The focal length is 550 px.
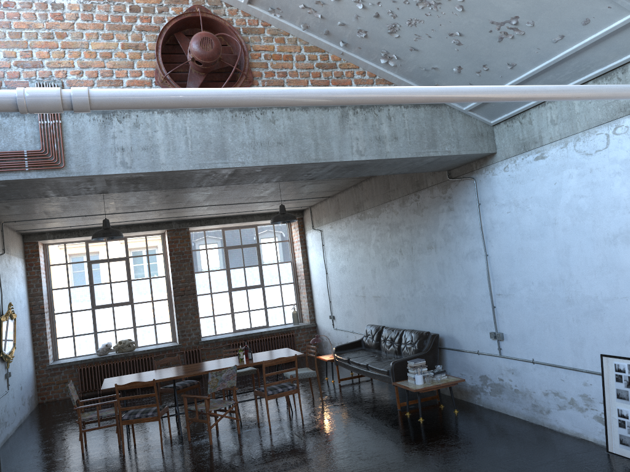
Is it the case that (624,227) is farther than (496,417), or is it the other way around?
(496,417)

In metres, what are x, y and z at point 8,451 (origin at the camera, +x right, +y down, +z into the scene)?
(-4.81, 3.38, 8.56)

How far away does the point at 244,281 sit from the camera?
15.0m

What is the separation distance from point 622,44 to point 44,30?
553 cm

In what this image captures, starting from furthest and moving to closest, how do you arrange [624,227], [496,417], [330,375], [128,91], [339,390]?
[330,375], [339,390], [496,417], [624,227], [128,91]

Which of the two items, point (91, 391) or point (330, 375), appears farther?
point (91, 391)

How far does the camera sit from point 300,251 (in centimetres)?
1482

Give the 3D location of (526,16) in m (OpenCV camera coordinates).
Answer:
(1.90, -1.98, 4.92)

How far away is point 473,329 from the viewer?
25.7 feet

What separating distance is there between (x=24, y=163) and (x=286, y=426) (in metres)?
5.04

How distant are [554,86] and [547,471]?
3867mm

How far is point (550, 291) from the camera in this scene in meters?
6.29

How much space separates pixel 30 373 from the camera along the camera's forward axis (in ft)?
39.0

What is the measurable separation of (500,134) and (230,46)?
11.4 feet

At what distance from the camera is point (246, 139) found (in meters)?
5.94

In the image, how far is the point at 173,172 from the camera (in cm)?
574

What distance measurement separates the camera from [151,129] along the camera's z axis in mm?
5624

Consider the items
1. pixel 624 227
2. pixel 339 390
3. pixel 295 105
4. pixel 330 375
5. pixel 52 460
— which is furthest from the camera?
pixel 330 375

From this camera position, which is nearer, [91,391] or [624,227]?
[624,227]

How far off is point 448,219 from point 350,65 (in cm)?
288

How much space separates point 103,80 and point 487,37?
3.90m

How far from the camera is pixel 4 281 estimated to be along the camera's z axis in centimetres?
1035

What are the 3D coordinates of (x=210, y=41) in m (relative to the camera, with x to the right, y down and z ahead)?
(-1.08, -2.02, 5.65)
